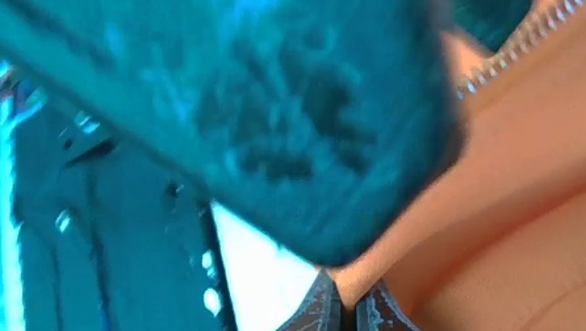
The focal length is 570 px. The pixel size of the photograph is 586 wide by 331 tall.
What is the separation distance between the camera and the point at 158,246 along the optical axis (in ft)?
0.88

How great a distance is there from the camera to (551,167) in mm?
175

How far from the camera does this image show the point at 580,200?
0.573 feet

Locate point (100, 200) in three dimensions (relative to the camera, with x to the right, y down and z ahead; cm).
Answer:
(-9.4, 1.8, 29.5)

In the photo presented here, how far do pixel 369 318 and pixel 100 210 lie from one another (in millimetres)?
218

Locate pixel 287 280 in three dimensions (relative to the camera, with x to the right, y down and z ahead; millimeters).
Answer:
(-2, 46, 229)

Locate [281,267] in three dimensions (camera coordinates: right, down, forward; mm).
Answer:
(-4, 42, 232)

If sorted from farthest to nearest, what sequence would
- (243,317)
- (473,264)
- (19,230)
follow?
(19,230) > (243,317) > (473,264)

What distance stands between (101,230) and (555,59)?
8.61 inches

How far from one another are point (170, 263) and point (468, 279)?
0.14 metres

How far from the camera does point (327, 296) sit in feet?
0.39

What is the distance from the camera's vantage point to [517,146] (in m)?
0.18

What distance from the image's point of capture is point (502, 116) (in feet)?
0.61

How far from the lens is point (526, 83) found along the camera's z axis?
0.19 meters

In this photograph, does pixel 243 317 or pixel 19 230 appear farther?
pixel 19 230

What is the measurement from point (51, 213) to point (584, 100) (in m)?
0.26

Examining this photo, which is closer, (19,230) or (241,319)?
(241,319)

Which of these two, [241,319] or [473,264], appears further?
[241,319]

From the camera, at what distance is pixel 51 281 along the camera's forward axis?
29.3cm

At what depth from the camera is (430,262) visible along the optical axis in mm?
181

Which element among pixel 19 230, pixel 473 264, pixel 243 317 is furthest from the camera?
pixel 19 230

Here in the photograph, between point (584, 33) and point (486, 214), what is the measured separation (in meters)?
0.07

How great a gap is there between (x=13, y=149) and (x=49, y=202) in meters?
0.05
